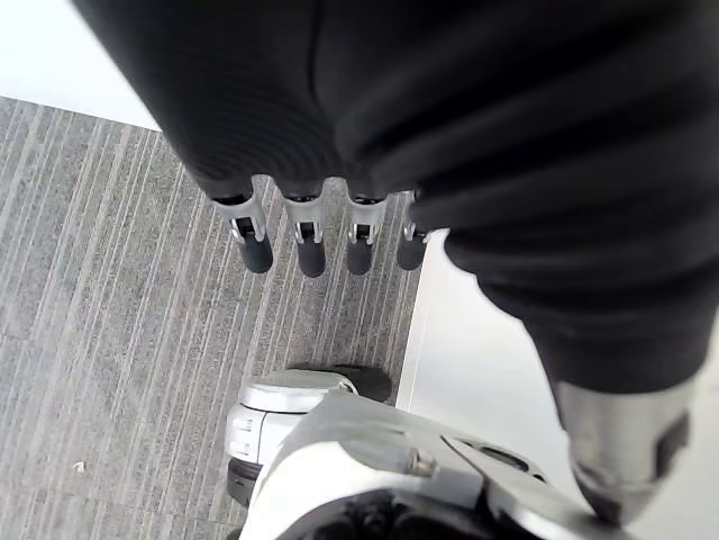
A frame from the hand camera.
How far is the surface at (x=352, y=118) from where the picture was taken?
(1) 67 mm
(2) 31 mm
1
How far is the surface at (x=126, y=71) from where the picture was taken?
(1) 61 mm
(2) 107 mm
1
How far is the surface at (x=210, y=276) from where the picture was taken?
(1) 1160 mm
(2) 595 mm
2
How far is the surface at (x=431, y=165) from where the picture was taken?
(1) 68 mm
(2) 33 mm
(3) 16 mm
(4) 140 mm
1
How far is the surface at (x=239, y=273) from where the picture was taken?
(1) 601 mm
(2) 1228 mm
1
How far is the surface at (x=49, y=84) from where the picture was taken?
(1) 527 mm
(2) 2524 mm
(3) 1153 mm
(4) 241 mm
1
